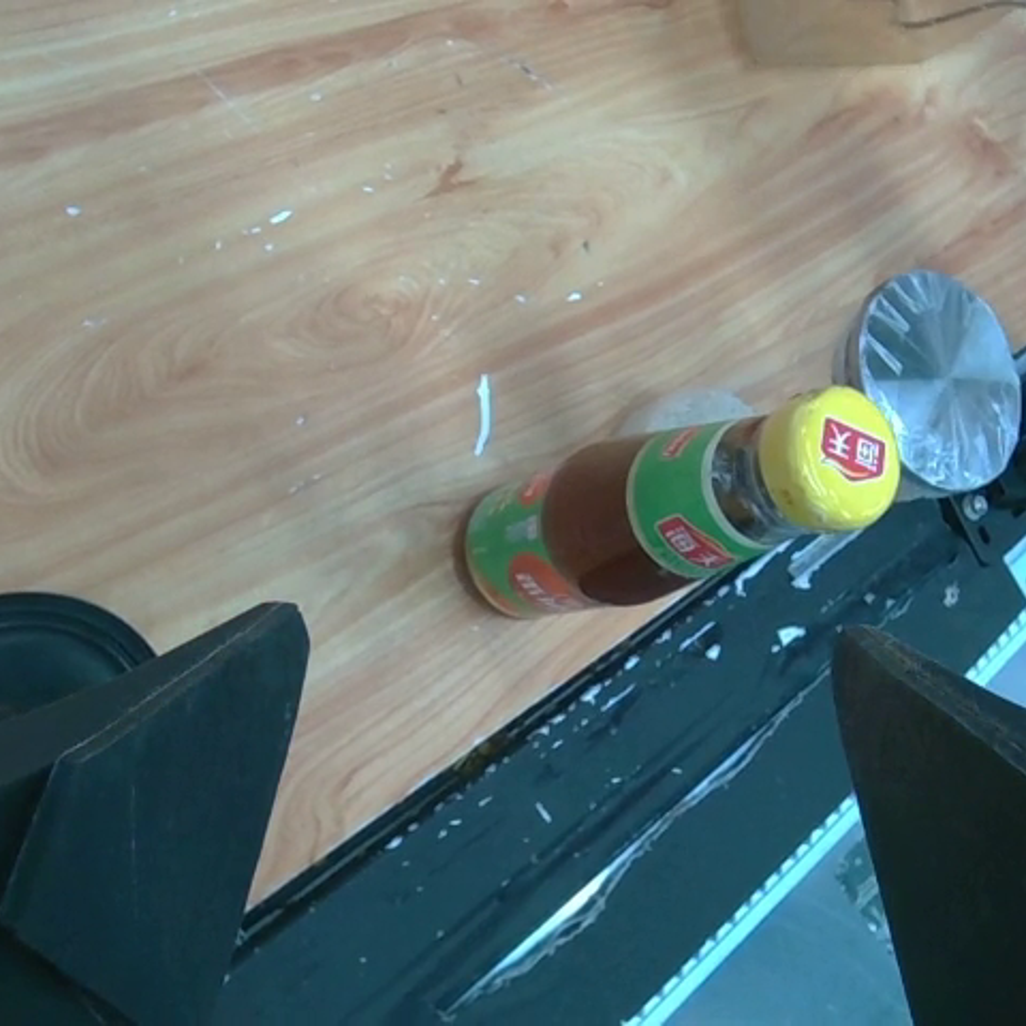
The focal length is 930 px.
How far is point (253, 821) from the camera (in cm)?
13.0
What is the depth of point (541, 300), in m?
0.395
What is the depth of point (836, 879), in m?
0.420
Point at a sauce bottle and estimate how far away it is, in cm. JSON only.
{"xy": [661, 507], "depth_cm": 23.9}
